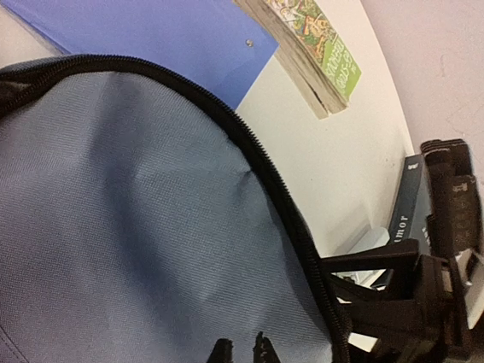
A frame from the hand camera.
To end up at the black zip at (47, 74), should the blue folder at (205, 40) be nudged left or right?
Left.
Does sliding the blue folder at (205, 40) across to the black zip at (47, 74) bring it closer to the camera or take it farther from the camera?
Closer.
